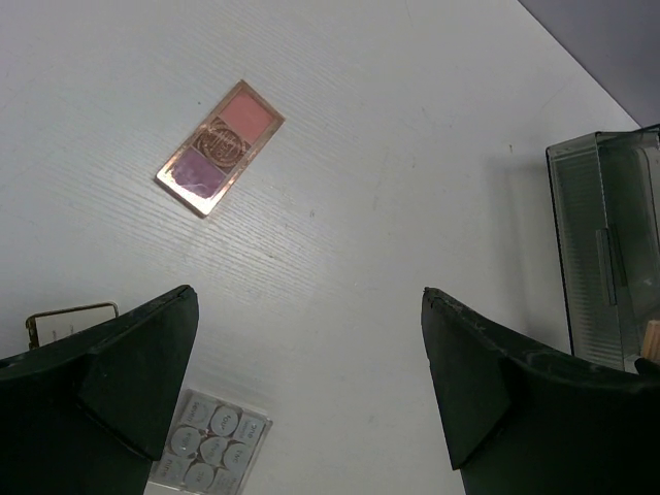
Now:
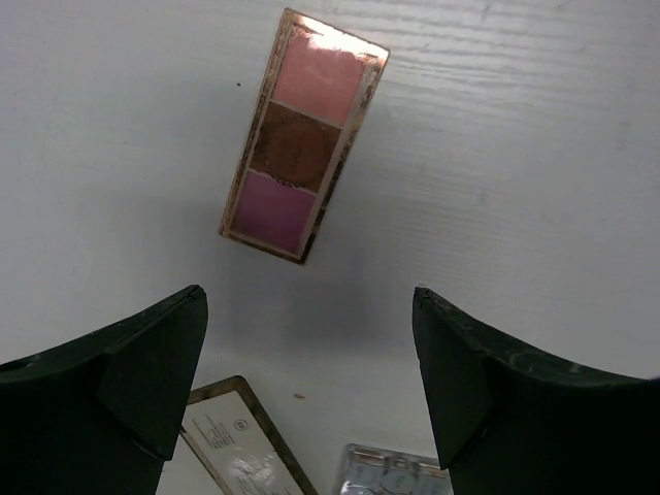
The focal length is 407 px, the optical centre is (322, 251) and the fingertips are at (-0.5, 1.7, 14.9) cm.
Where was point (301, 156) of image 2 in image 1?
[225, 151]
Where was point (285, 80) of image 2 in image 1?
[229, 109]
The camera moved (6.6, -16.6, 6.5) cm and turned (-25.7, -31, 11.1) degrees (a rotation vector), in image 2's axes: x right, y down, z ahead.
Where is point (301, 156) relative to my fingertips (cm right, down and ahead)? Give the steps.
Same point in image 1: (225, 151)
Lens distortion: small
Without the rotation = (225, 151) rotated by (25.7, 31, -11.1) degrees = (413, -85)
Parallax in y = -85 - 156 = -241 px
Pixels from centre = -85 - 251 = -336 px
Depth = (focal length * move down - pixels from centre * move ahead) / parallax = (407 * (-16.6) - (-336) * 6.5) / (-241) = (-6756.2 - (-2184)) / (-241) = -4572.2 / (-241) = 19.0 cm
Right of the camera = (x - centre x) * depth / focal length = (301 - 322) * 19.0 / 407 = -1.0 cm
Down from the camera = (y - centre y) * depth / focal length = (156 - 251) * 19.0 / 407 = -4.4 cm
From the fingertips = (right, down, depth) - fingertips = (-1.0, -4.4, 19.0) - (-0.5, 1.7, 14.9) = (-0.5, -6.1, 4.1) cm
Between the fingers? no
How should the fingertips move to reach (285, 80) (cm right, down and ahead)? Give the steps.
Same point in image 1: (229, 109)
Lens distortion: small
Without the rotation = (229, 109) rotated by (25.7, 31, -11.1) degrees = (407, -153)
Parallax in y = -153 - 80 = -233 px
Pixels from centre = -153 - 251 = -404 px
Depth = (focal length * move down - pixels from centre * move ahead) / parallax = (407 * (-16.6) - (-404) * 6.5) / (-233) = (-6756.2 - (-2626)) / (-233) = -4130.2 / (-233) = 17.7 cm
Right of the camera = (x - centre x) * depth / focal length = (285 - 322) * 17.7 / 407 = -1.6 cm
Down from the camera = (y - centre y) * depth / focal length = (80 - 251) * 17.7 / 407 = -7.4 cm
From the fingertips = (right, down, depth) - fingertips = (-1.6, -7.4, 17.7) - (-0.5, 1.7, 14.9) = (-1.1, -9.1, 2.8) cm
Between the fingers? no
